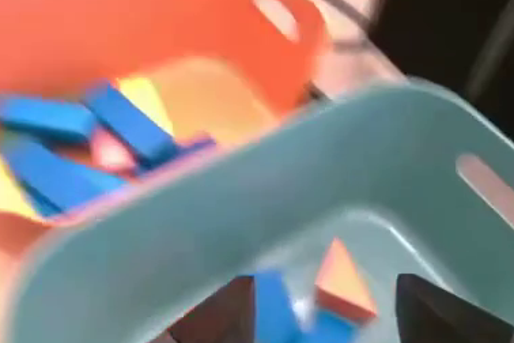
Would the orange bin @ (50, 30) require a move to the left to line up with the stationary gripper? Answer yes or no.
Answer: No.
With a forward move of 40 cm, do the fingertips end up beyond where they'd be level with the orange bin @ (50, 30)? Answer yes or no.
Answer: Yes.
